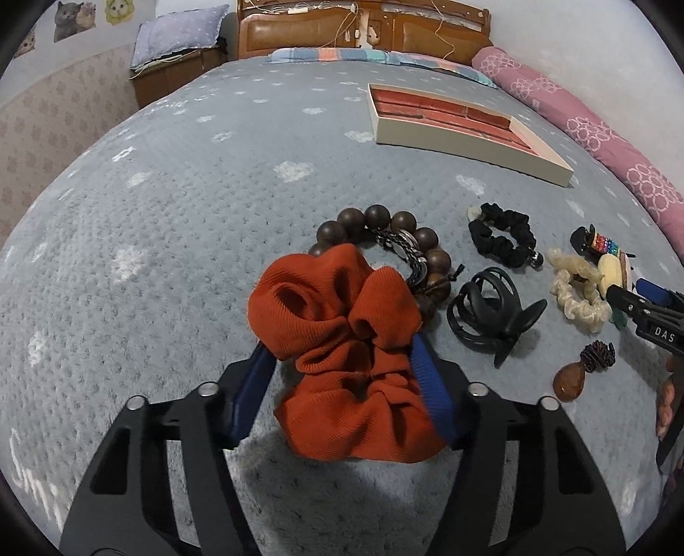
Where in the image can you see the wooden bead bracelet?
[385,222]

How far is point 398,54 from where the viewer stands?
107.6 centimetres

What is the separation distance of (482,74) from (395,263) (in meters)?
1.687

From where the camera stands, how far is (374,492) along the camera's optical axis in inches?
3.46

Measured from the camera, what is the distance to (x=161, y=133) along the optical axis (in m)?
0.347

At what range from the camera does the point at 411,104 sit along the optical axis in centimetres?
43.4

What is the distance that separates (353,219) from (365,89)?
548 mm

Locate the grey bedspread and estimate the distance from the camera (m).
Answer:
[171, 205], 0.204 m

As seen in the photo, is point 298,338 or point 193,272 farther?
point 193,272

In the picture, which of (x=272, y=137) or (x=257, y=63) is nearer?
(x=272, y=137)

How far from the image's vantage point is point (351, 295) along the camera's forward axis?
0.356 feet

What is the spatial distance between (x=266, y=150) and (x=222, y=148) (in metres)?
0.062

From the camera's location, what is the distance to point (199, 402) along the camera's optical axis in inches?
2.52

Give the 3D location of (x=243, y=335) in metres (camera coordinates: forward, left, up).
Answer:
(0.136, 0.054, -0.035)

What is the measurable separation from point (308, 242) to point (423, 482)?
6.42 inches

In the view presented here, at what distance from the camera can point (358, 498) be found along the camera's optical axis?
0.281 feet

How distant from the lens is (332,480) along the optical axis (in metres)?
0.092

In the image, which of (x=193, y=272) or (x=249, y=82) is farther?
(x=249, y=82)

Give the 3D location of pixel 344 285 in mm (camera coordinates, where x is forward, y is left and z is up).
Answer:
(109, -1, -5)

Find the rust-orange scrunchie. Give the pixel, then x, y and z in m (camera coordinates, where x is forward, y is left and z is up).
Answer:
[342, 324], at (0.103, 0.000, -0.020)
